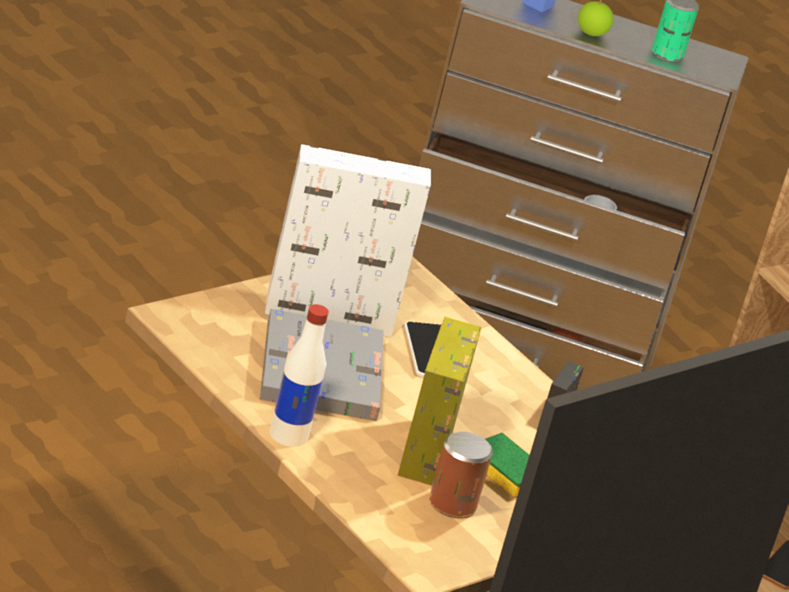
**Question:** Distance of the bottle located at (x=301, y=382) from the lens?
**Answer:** 446 centimetres

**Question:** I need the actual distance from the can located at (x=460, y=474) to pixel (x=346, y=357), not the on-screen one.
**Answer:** 38 centimetres

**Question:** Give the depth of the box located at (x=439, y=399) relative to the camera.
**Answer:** 444 centimetres

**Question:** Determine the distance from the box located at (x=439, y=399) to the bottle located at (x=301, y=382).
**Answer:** 21 centimetres

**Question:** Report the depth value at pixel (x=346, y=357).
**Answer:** 471 centimetres

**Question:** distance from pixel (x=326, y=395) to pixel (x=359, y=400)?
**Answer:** 5 centimetres

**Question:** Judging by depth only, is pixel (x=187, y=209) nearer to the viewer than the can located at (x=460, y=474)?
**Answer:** no

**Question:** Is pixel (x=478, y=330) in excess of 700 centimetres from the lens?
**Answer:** no

